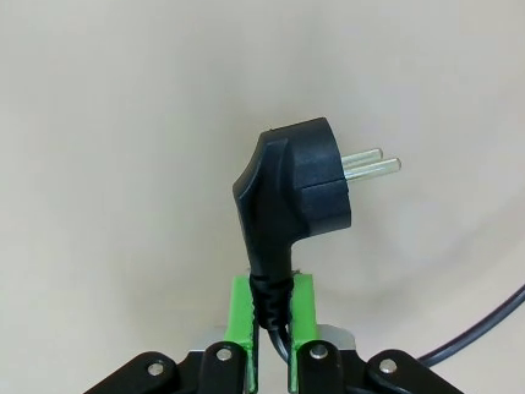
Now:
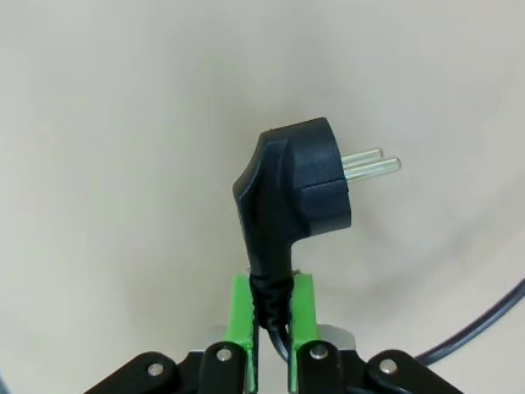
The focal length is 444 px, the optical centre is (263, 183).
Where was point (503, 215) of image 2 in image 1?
[485, 291]
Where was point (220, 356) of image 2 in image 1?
on the gripper
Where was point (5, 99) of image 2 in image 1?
[6, 165]
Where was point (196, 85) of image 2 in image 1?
[192, 165]
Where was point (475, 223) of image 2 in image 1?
[457, 298]
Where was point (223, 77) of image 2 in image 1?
[219, 159]
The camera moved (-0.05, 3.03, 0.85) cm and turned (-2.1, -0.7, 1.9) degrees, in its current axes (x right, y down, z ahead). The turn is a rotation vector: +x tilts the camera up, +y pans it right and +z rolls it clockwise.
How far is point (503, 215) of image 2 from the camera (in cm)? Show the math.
Same point in image 1: (485, 291)
Lens distortion: too large to triangulate
Depth by eye ≈ 21.3 cm
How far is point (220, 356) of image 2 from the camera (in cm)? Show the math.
Same point in image 1: it moves with the camera, so can't triangulate
Depth by eye ≈ 10.4 cm
